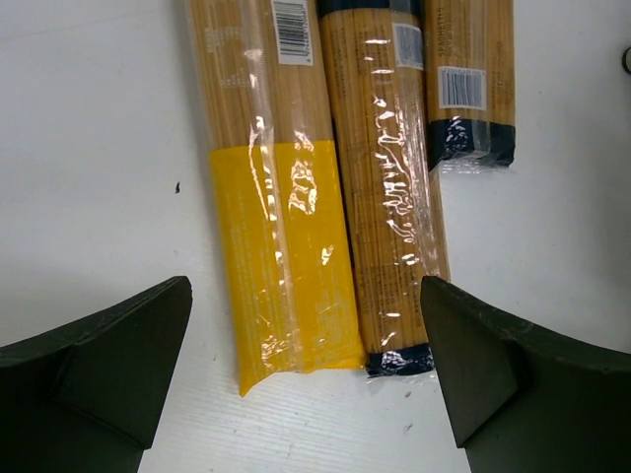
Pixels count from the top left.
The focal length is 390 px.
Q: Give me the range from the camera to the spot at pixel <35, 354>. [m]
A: 0.077
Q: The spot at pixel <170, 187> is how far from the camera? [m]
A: 0.237
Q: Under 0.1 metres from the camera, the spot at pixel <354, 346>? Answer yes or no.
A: No
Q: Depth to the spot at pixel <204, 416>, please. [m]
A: 0.252
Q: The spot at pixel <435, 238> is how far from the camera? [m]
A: 0.274
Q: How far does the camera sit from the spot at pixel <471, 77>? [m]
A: 0.264
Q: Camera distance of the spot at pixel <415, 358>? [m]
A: 0.271
